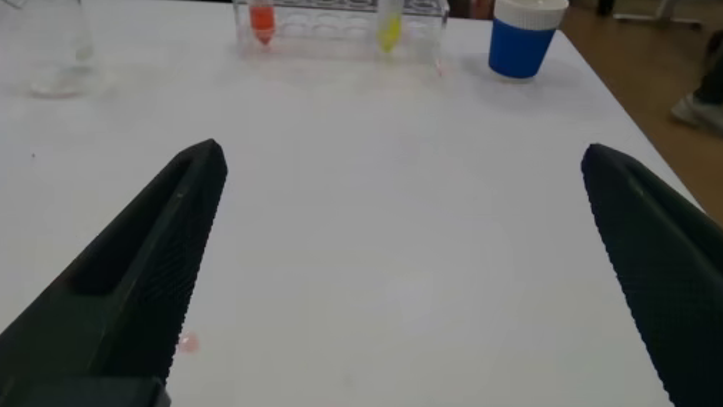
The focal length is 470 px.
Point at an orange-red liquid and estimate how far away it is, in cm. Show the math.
Pixel: (260, 13)
Edges: (262, 6), (262, 42)
Span in pixels = 42 − 6 = 36 px
True span ≈ 4.0 cm
Depth = focal length × true span / span in pixels = 470 × 4.0 / 36 = 52.2 cm
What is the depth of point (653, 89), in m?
2.112
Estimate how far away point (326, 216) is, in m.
0.352
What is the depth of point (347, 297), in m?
0.296
